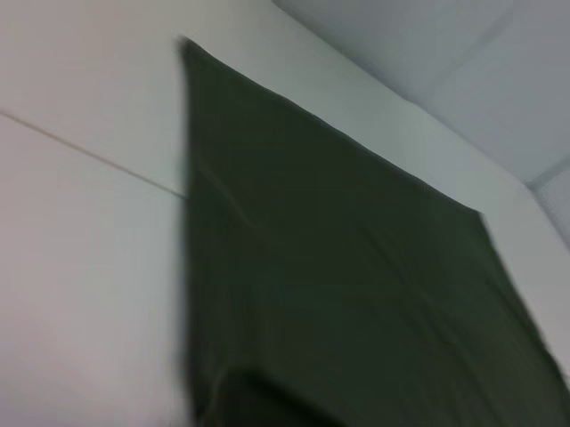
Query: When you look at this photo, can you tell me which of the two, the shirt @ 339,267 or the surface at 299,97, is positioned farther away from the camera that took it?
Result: the surface at 299,97
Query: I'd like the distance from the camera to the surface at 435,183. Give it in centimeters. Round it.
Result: 80 cm
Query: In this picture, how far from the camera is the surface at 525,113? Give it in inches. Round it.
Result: 42 in
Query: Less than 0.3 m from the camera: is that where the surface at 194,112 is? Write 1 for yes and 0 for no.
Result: 0
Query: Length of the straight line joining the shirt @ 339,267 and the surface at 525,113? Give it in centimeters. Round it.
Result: 78 cm
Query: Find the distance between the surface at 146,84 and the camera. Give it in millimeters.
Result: 465 mm
